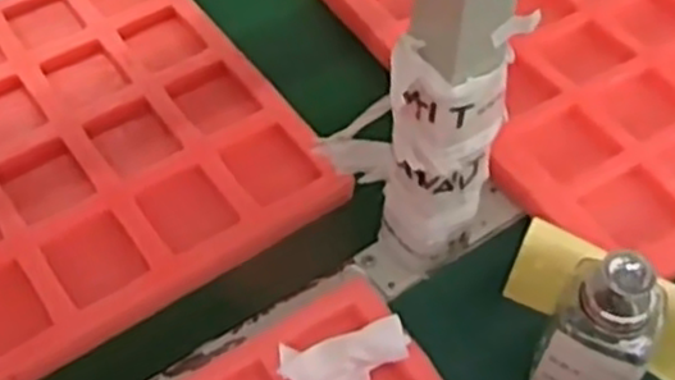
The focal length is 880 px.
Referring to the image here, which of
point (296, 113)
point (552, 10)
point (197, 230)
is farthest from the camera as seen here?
point (552, 10)

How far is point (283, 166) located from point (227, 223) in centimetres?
6.1

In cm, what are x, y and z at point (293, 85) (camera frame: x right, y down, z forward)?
(-3.3, -8.1, 67.2)

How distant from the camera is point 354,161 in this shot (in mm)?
574

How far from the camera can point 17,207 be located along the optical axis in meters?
0.599

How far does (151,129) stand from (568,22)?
340 millimetres

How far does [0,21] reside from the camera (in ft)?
2.332

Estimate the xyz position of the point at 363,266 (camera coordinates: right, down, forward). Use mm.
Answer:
(17, 51, 594)

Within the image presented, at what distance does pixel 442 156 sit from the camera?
19.29 inches

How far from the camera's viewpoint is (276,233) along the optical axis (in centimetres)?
60.1

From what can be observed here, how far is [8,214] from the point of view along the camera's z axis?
1.955 feet

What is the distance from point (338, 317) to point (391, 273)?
0.204 feet

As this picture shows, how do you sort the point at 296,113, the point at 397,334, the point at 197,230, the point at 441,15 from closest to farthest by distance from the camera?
1. the point at 441,15
2. the point at 397,334
3. the point at 197,230
4. the point at 296,113

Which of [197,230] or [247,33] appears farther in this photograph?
[247,33]

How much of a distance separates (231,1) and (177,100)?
0.121 metres

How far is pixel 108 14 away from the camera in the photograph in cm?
72.0

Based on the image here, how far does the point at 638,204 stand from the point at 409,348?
0.199 metres

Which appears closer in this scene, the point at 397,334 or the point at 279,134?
the point at 397,334

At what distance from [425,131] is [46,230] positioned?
271mm

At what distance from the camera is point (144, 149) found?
2.078ft

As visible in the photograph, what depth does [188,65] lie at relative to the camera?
2.238 ft

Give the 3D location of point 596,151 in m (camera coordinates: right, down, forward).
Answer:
(0.184, -0.028, 0.628)

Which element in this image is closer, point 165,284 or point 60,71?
point 165,284
